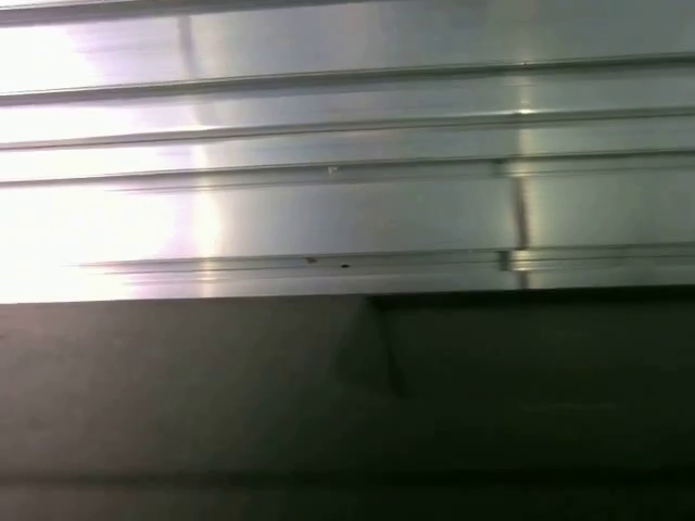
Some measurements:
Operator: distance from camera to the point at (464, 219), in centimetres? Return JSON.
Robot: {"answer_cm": 20.7}
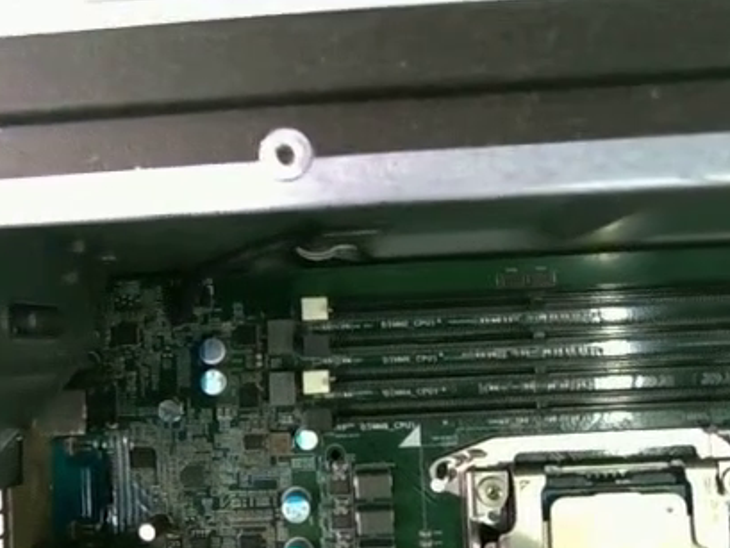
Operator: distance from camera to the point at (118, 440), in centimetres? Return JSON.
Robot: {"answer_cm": 21.1}
